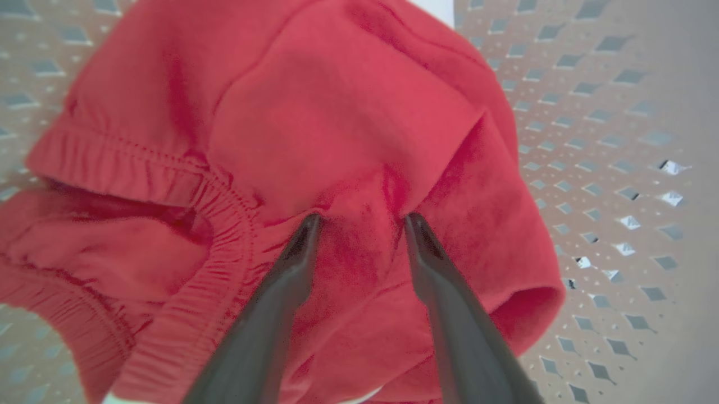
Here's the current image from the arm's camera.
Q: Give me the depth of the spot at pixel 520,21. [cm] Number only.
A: 16.2
